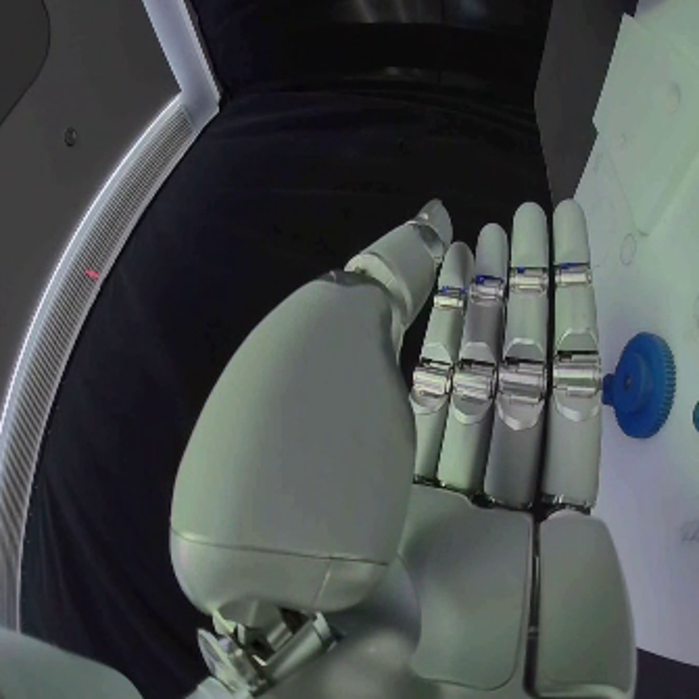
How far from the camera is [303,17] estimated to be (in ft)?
2.986

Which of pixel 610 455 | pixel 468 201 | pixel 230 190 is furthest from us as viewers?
pixel 230 190

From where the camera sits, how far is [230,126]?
1175 millimetres

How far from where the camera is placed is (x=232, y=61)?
45.02 inches

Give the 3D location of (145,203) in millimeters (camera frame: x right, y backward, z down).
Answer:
(-1014, -1101, -538)

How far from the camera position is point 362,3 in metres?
0.807

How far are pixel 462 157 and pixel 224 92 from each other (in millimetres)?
1401

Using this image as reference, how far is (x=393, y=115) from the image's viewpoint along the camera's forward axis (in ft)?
3.063

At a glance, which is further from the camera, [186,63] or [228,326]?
[186,63]

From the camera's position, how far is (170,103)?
1091mm

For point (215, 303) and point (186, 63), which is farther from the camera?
point (186, 63)

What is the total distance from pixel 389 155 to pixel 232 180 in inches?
24.32

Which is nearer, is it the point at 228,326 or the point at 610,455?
the point at 610,455

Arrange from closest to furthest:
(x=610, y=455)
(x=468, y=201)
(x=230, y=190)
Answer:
(x=610, y=455) → (x=468, y=201) → (x=230, y=190)

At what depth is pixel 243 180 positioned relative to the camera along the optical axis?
38.30 inches

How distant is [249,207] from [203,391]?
52.4cm

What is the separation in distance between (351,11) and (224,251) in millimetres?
973

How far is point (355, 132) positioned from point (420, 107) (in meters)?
0.278

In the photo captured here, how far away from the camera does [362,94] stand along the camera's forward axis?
103.9cm

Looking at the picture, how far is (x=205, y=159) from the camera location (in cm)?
110.8

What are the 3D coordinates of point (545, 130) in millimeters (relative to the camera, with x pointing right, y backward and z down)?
(446, -462, -401)

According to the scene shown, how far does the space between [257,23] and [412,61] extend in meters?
0.782

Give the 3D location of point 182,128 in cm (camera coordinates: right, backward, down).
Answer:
(-91.4, -116.5, -90.4)
